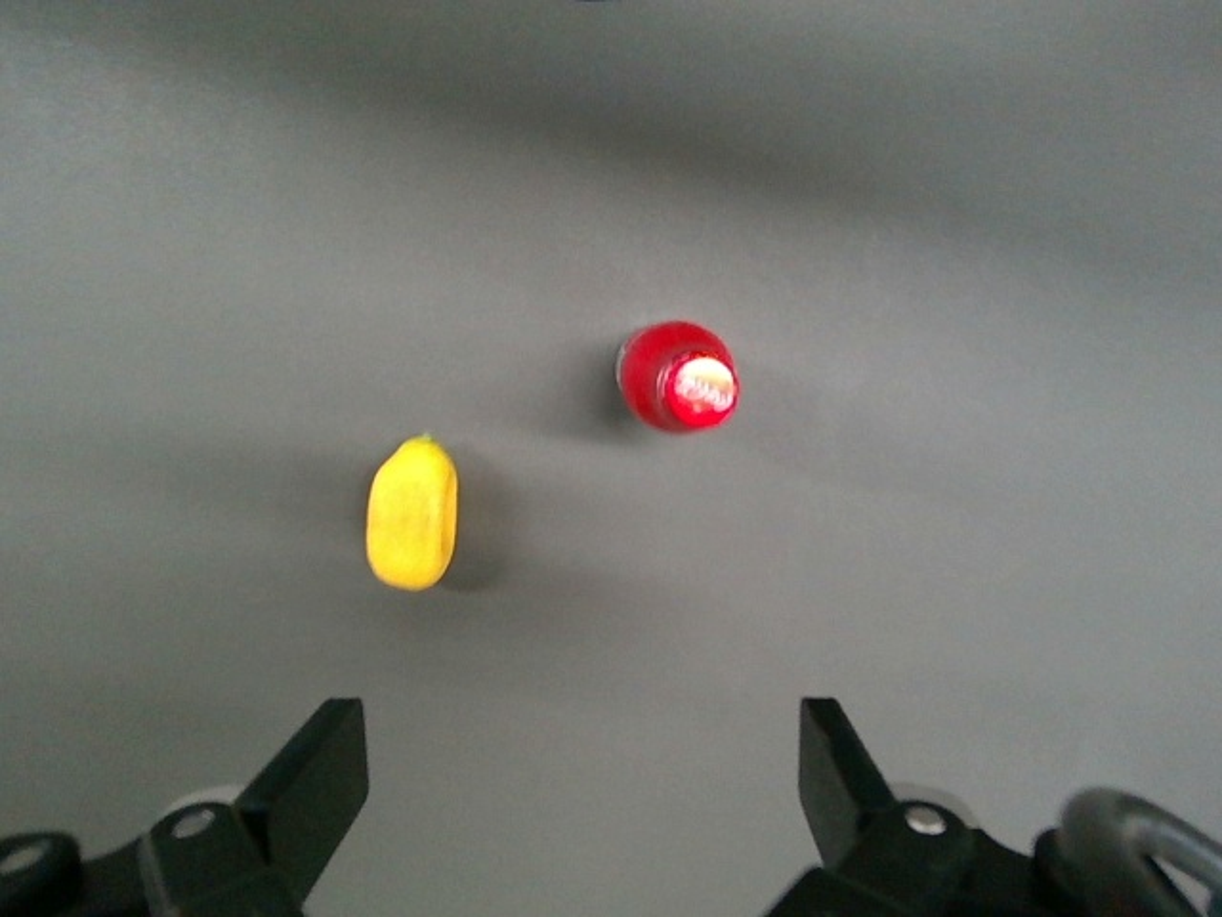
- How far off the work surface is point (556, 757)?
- 0.0 inches
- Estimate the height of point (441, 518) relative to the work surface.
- 1.6 inches
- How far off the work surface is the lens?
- 17.1 inches
